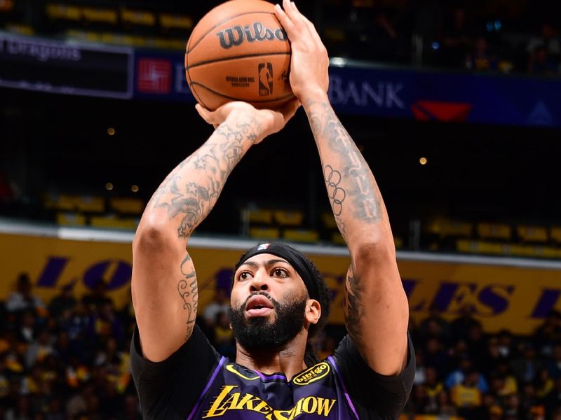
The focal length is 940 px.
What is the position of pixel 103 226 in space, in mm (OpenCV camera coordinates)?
(-2204, 205, 11664)

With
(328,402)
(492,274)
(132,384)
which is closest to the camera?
(328,402)

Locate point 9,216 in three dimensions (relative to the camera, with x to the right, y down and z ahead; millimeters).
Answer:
(-3234, 79, 11180)

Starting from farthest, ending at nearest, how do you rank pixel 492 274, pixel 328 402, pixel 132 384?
pixel 492 274 > pixel 132 384 > pixel 328 402

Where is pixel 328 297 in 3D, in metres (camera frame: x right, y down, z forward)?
(0.16, 0.30, 3.18)

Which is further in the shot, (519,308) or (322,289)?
(519,308)

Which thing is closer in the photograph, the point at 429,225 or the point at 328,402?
the point at 328,402

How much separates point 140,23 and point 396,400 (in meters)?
11.2

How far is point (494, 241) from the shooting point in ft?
42.4

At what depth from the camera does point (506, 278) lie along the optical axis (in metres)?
12.3

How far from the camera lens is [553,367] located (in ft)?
36.1

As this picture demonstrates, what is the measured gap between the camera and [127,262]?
37.3 feet

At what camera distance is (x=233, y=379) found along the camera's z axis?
2746 mm

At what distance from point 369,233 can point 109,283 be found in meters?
8.99

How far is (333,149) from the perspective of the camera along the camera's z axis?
275cm

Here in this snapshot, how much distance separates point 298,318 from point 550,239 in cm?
1085

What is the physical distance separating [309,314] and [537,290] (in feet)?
32.7

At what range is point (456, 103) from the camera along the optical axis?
12.5m

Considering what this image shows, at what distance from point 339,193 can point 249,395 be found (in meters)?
0.64

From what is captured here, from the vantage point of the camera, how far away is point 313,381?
2.78 m

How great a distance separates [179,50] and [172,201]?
989cm

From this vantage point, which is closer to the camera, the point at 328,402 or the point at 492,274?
the point at 328,402

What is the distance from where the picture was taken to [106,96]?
12.0 meters
